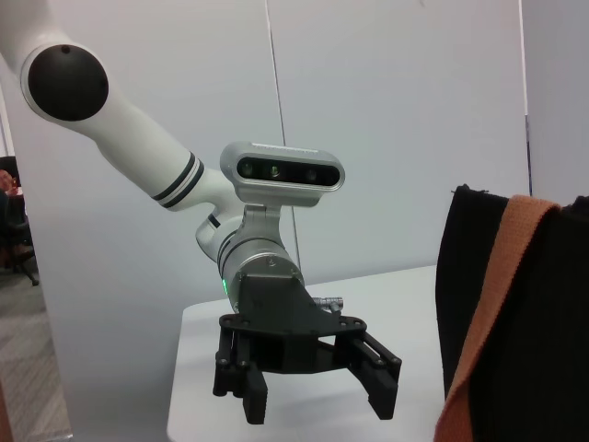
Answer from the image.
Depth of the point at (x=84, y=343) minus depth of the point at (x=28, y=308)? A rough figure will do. -225 centimeters
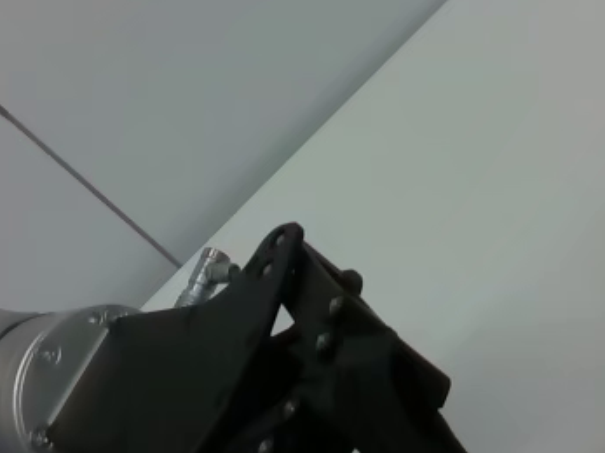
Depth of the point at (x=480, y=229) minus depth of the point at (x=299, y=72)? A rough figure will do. -22 centimeters
